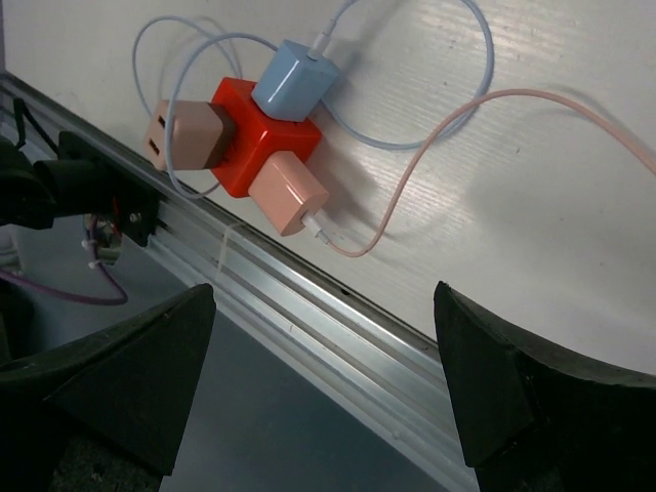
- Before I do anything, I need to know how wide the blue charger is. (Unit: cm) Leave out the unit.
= 4.1
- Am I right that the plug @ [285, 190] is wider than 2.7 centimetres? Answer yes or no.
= Yes.
